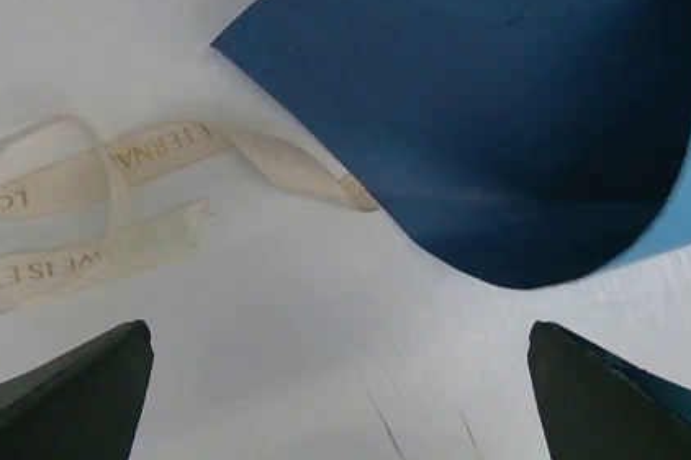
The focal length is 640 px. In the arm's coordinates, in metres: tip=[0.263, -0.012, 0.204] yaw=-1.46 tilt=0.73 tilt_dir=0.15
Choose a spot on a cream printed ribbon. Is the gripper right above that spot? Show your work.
Cream printed ribbon: pixel (15, 280)
Spot straight below the gripper: (356, 239)
Offset right in the picture ~ -0.171 m
Offset up in the picture ~ -0.017 m
Picture right, in the arm's axes = (cos(yaw), sin(yaw)) = (cos(-1.46), sin(-1.46)) = (0.111, -0.994)
Picture up, in the arm's axes = (-sin(yaw), cos(yaw)) = (0.994, 0.111)
Move = offset right * picture right + offset up * picture up = -0.171 * (0.111, -0.994) + (-0.017) * (0.994, 0.111) = (-0.036, 0.168) m
Goal = tip + move = (0.263, -0.012) + (-0.036, 0.168) = (0.227, 0.156) m
Distance to move = sqrt((-0.036)**2 + 0.168**2) = 0.172 m
Lined up (within 0.02 m)? 0.172 >= 0.02, so no
